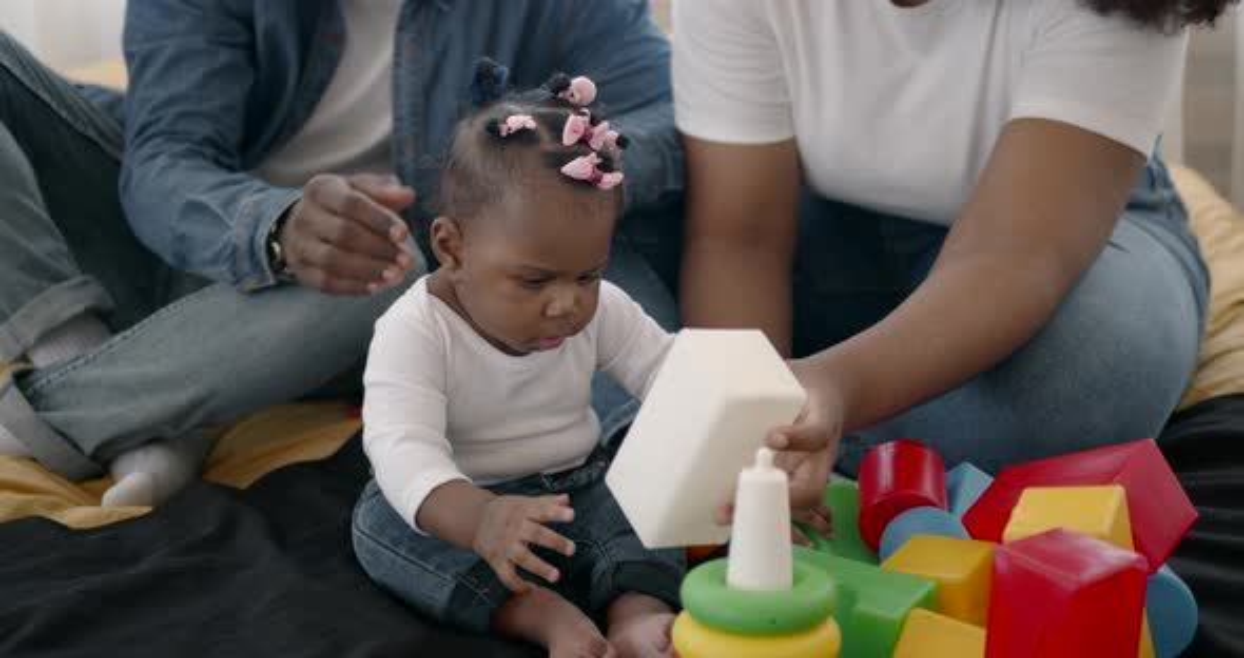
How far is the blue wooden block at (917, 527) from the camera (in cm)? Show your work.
Opposite edges: (878, 552), (964, 528)
Actual size ≈ 6.2 cm
Apparent size = √((964 − 878)² + (552 − 528)²) = 89 px
Focal length ≈ 1450 px
Depth = focal length × actual size ÷ apparent size = 1450 × 6.2 ÷ 89 = 101.0 cm
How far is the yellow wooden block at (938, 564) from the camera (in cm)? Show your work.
Opposite edges: (881, 566), (992, 566)
Actual size ≈ 6.7 cm
Apparent size = 992 − 881 = 111 px
Depth = focal length × actual size ÷ apparent size = 1450 × 6.7 ÷ 111 = 87.5 cm
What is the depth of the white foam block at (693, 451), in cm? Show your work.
Opposite edges: (759, 331), (647, 547)
Actual size ≈ 13.9 cm
Apparent size = √((759 − 647)² + (547 − 331)²) = 243 px
Depth = focal length × actual size ÷ apparent size = 1450 × 13.9 ÷ 243 = 82.9 cm
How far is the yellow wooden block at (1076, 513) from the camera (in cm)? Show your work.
Opposite edges: (1007, 522), (1132, 530)
Actual size ≈ 7.3 cm
Apparent size = √((1132 − 1007)² + (530 − 522)²) = 125 px
Depth = focal length × actual size ÷ apparent size = 1450 × 7.3 ÷ 125 = 84.7 cm
